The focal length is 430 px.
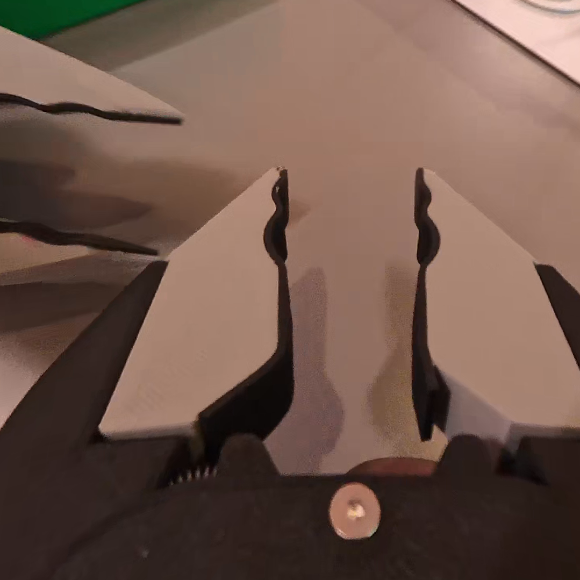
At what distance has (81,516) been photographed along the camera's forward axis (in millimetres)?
63

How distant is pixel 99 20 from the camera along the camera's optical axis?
28.5cm

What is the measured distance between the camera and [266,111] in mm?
254

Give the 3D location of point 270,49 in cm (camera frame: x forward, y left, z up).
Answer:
(27.4, 1.2, 16.6)

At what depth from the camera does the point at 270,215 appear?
107 mm

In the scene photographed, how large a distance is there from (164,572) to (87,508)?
1.6 centimetres

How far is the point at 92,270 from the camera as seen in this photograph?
0.723 ft

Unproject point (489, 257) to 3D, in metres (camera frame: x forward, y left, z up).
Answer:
(0.090, -0.044, 0.008)

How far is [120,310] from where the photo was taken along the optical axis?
8.8 cm

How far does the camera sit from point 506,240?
0.09 meters

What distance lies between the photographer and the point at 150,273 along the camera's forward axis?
96 millimetres

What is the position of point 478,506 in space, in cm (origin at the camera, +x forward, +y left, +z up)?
(5.3, -2.2, -2.4)

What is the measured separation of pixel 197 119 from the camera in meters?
0.25
